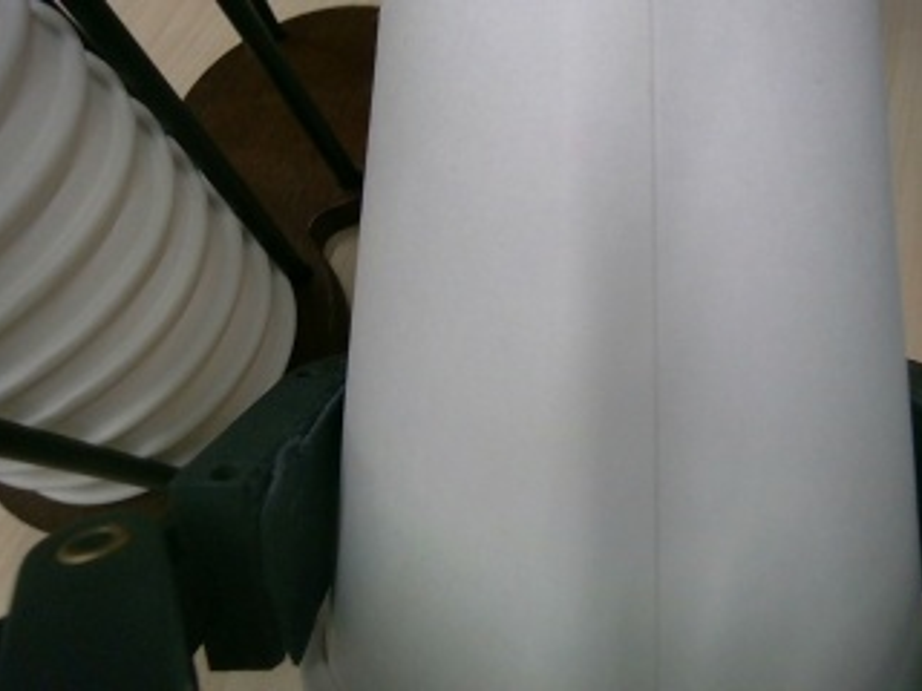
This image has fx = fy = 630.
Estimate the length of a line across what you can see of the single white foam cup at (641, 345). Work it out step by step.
Actual size: about 6.1 cm
Edge pixels: (352, 345), (903, 345)
Apparent size = 903 - 352 = 551 px
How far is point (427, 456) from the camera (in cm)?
6.2
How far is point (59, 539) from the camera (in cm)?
6.0
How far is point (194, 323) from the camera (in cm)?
13.7
